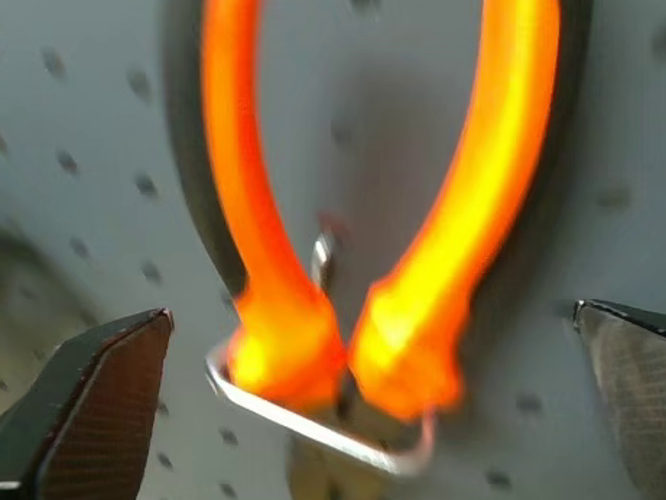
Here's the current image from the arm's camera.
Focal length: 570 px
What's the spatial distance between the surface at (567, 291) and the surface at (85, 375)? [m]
~0.087 m
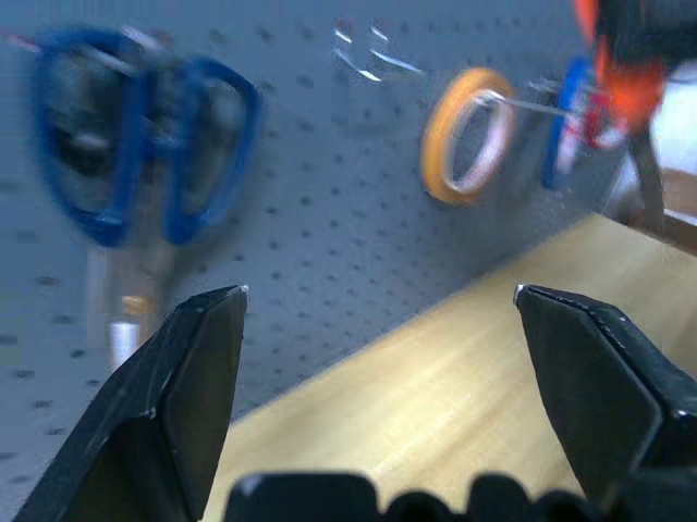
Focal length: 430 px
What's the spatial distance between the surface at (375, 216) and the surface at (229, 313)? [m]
~0.239 m
